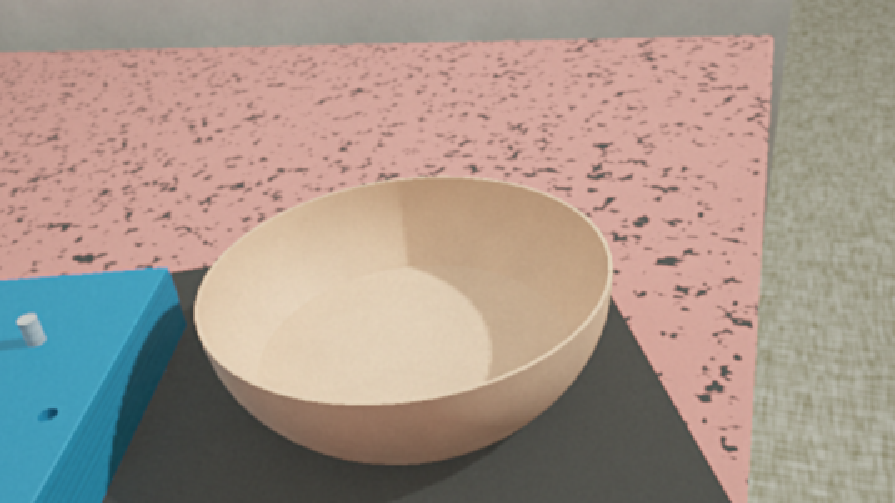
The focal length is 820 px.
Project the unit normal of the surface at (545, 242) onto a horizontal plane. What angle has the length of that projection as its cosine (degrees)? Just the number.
20
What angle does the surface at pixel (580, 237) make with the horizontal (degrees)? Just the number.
83
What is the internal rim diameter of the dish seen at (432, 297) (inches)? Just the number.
5.5
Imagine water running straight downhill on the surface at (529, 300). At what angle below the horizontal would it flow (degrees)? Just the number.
0
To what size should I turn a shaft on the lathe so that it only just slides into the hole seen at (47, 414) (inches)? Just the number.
0.3
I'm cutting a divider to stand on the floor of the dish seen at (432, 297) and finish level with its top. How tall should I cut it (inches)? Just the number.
1.4
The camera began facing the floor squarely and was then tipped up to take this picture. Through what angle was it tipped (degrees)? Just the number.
59
